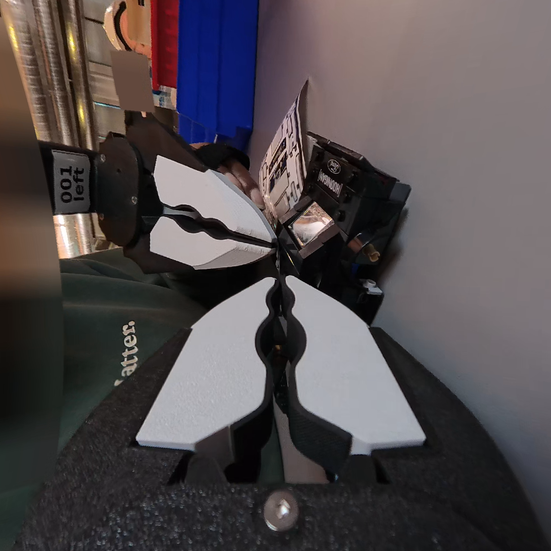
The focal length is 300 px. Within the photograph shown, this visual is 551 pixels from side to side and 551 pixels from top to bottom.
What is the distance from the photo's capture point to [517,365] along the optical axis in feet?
0.27

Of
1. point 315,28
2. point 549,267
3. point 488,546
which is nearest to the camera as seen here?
point 488,546

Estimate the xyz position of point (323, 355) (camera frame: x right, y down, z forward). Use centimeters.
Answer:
(1.4, 2.3, 8.4)

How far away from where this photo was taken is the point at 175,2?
2.258ft

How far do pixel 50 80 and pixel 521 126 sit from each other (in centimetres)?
708.8

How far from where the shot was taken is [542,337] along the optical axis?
7.8 centimetres

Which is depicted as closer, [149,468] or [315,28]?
[149,468]

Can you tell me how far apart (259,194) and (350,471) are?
0.19 metres

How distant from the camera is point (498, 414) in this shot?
0.281 ft

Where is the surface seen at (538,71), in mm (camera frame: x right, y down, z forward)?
(74, -56, 87)

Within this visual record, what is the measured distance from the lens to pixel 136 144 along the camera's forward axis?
20.4cm

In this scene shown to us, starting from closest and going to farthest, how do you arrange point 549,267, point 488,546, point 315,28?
point 488,546, point 549,267, point 315,28

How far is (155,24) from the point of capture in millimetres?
694

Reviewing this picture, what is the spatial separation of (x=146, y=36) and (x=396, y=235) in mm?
1576

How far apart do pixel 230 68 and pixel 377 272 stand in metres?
0.41

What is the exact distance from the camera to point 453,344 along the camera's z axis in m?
0.10

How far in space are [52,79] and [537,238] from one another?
23.305 ft

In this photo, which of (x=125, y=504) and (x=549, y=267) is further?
(x=549, y=267)

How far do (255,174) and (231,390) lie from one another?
38.0 centimetres

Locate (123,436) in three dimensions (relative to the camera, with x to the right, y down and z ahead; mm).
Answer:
(-32, 35, 63)

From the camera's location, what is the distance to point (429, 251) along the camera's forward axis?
0.12 m

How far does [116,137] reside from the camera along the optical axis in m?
0.21
